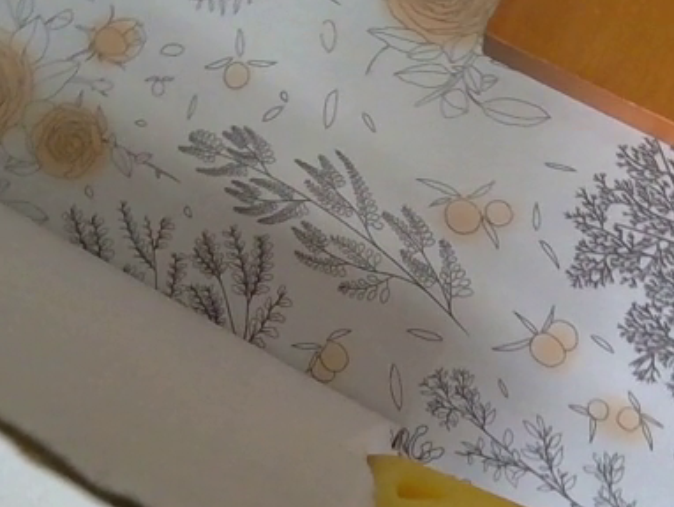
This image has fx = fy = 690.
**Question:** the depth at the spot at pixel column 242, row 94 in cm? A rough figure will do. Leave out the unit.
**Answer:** 23

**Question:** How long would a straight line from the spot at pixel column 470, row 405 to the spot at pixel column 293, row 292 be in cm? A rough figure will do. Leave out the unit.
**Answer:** 7

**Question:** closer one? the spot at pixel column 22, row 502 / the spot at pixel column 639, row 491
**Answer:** spot at pixel column 639, row 491

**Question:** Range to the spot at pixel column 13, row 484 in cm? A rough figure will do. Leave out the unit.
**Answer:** 24

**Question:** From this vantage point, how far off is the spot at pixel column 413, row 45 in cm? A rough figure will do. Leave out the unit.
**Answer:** 22

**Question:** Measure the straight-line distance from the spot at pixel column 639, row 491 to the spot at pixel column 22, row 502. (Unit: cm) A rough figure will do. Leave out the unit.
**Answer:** 20

